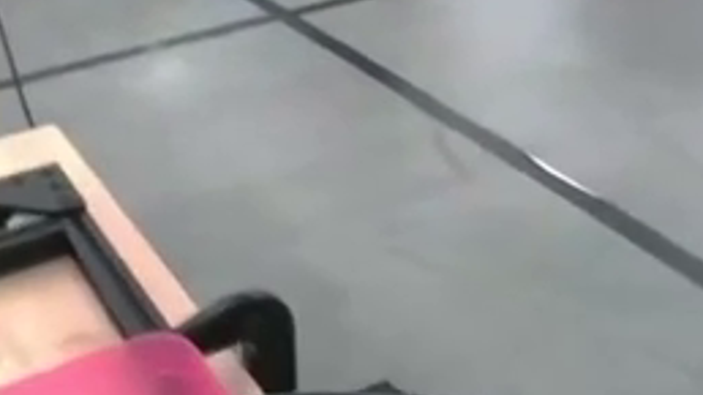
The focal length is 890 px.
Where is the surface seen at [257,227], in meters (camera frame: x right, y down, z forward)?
(-0.238, 0.077, 2.210)

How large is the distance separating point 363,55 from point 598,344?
1.555m

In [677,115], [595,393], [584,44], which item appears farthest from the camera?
[584,44]

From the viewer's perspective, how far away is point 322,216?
2.250 metres

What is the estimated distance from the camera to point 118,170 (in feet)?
8.012

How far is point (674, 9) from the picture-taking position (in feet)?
11.146

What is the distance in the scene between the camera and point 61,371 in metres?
0.359

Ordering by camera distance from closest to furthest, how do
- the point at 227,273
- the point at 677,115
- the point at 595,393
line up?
the point at 595,393 < the point at 227,273 < the point at 677,115

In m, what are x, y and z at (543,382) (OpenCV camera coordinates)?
(0.369, 0.363, 1.750)

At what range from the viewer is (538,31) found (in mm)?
3268

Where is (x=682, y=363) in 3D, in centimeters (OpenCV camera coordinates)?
(64.4, 33.1, 180.3)

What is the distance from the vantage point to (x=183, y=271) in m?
2.041

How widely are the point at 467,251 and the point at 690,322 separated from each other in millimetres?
498

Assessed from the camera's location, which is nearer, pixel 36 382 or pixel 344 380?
pixel 36 382

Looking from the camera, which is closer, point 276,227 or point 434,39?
point 276,227

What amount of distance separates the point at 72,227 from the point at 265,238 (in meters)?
1.628

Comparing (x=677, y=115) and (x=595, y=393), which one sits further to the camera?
(x=677, y=115)

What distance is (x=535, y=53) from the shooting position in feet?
10.206

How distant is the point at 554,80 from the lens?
292.4 cm

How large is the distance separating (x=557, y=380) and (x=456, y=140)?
3.246ft

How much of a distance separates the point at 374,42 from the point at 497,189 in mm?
1031

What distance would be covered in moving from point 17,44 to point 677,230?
2298 mm

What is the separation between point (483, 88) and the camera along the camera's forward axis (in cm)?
287.6
